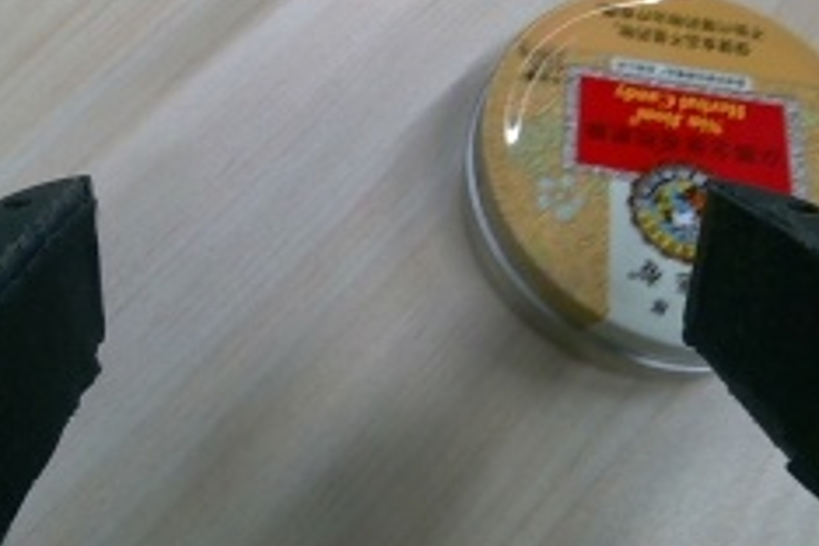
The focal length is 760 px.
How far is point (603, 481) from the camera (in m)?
0.130
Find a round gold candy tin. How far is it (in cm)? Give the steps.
Location: (656, 92)
Endpoints: (502, 281), (813, 54)
Size in the image = sqrt((813 - 502)^2 + (281 - 54)^2) = 385 px
Actual size: about 7.2 cm
Depth = focal length * actual size / size in the image = 760 * 7.2 / 385 = 14.2 cm
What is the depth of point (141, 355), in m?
0.138
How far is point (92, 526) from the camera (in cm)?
12.7
